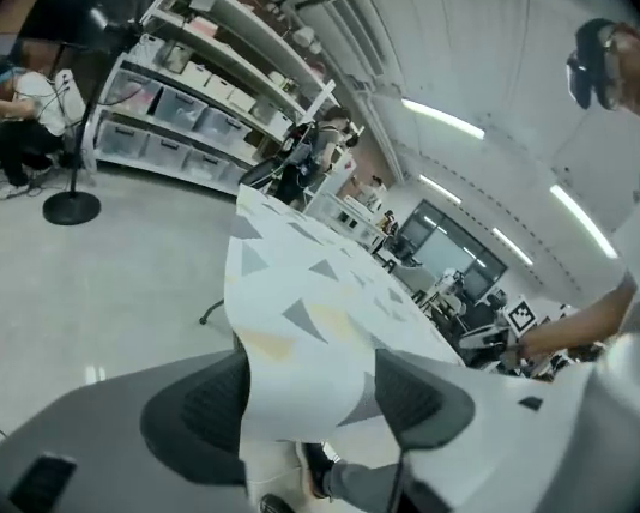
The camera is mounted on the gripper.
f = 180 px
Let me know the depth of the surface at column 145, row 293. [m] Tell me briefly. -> Around 0.65 meters.
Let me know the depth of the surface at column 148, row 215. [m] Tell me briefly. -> Around 1.01 meters.
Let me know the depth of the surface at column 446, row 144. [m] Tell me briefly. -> Around 2.70 meters.
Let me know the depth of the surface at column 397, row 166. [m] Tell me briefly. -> Around 4.48 meters.
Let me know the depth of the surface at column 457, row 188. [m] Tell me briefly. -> Around 3.62 meters.
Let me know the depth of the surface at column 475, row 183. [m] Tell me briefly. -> Around 3.04 meters.
